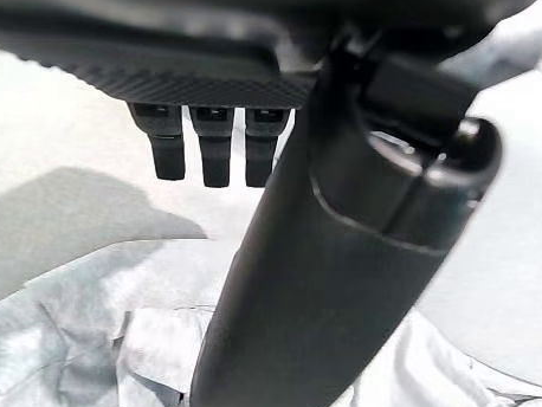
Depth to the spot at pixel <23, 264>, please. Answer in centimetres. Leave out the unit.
19.2
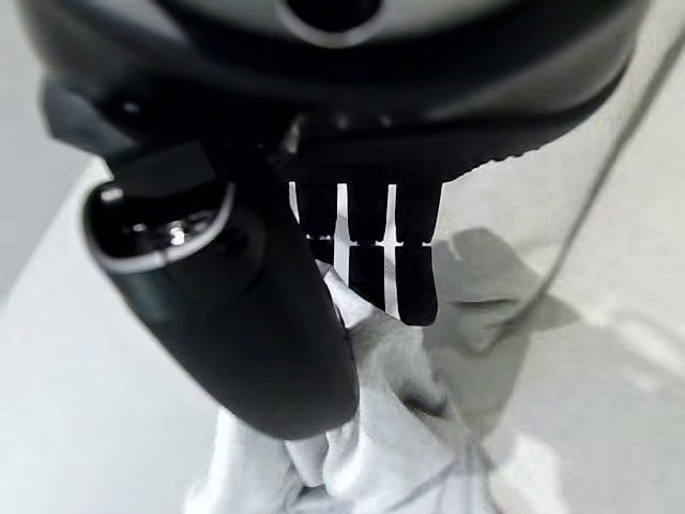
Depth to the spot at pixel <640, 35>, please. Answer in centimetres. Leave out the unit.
19.9
